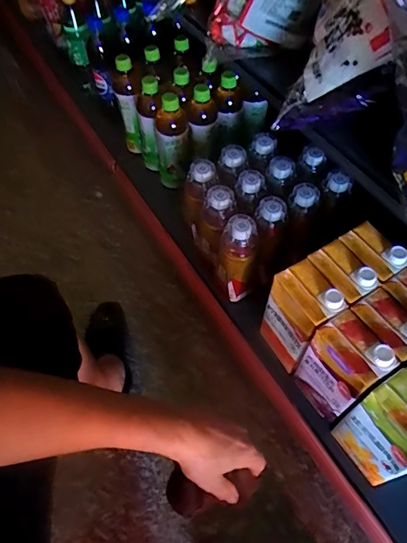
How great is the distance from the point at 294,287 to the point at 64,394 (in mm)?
343

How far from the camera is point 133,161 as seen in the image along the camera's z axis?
3.632 ft

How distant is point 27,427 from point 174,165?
2.393 ft

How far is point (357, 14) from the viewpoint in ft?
1.224

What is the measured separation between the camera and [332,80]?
0.405 m

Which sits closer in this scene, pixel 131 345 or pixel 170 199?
pixel 131 345

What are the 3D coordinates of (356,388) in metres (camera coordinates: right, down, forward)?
(0.193, 0.147, 0.535)

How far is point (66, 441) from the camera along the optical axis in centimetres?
35.7

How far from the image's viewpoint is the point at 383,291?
1.935 feet

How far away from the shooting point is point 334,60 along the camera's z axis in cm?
39.8

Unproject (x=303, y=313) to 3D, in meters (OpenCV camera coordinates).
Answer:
(0.136, 0.058, 0.581)

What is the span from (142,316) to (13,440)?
62.2 cm

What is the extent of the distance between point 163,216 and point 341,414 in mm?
732

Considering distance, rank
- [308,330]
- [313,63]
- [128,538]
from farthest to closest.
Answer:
[128,538]
[308,330]
[313,63]

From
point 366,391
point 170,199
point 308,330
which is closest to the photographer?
point 366,391

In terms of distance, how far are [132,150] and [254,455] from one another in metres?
0.858

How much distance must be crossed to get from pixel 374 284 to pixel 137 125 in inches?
29.23

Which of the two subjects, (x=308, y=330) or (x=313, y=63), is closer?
(x=313, y=63)

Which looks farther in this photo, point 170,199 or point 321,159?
point 170,199

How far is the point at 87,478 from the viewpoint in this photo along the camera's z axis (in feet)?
2.487

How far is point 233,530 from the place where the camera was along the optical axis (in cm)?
70.0

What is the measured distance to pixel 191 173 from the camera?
765 millimetres

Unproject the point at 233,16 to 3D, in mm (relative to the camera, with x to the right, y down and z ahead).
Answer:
(36, -314, 523)
